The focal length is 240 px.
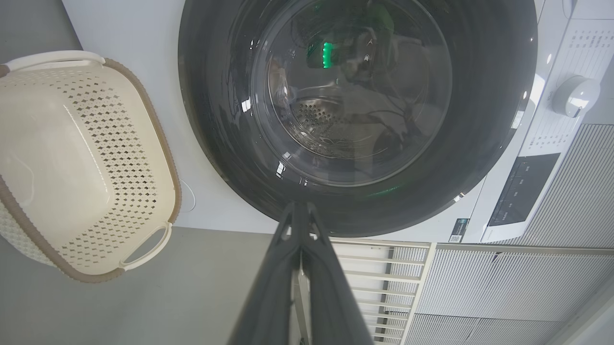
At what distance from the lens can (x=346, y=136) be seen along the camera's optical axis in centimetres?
38.8

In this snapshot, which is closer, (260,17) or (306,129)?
(260,17)

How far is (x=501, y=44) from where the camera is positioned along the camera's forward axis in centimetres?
25.0

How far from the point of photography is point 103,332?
1.355ft

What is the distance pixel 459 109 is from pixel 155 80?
463 mm

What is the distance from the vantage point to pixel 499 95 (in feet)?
0.891

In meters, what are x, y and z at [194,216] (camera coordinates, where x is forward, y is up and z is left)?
(0.534, -0.112, 0.256)

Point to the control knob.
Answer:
(575, 95)

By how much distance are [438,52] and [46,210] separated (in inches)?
24.17

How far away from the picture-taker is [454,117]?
316 millimetres

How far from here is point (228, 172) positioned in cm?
38.6

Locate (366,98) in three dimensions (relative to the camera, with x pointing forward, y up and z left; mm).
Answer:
(359, 106, -91)

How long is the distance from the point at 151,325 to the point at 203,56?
594 mm

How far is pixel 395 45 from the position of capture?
1.030ft

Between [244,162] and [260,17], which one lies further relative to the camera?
[244,162]

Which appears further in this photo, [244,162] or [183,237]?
[183,237]

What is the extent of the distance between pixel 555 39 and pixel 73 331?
0.816 meters

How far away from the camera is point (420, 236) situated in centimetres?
45.6
